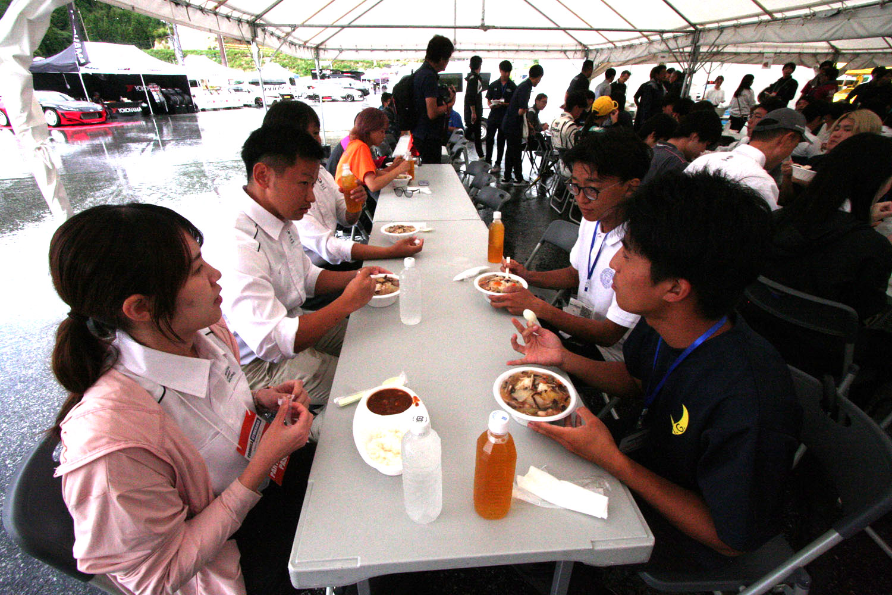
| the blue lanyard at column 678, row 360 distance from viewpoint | 97 cm |
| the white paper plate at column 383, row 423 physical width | 17 cm |
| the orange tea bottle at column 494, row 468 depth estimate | 79 cm |
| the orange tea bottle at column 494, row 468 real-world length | 18 cm |
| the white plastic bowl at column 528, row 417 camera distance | 97 cm |
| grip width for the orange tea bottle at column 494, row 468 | 7 cm |
